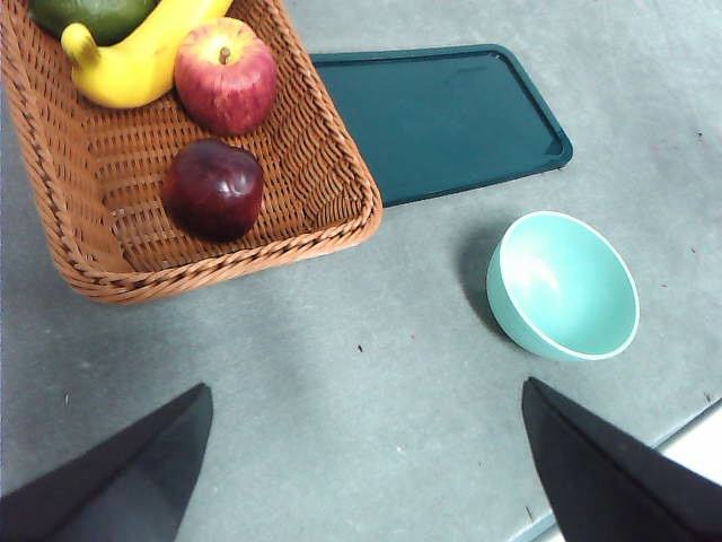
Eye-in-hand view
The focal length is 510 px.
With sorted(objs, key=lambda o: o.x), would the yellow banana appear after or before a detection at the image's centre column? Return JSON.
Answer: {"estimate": "before"}
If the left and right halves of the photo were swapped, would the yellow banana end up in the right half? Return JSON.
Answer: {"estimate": "yes"}
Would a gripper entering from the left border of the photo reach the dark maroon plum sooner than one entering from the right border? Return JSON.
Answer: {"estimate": "yes"}
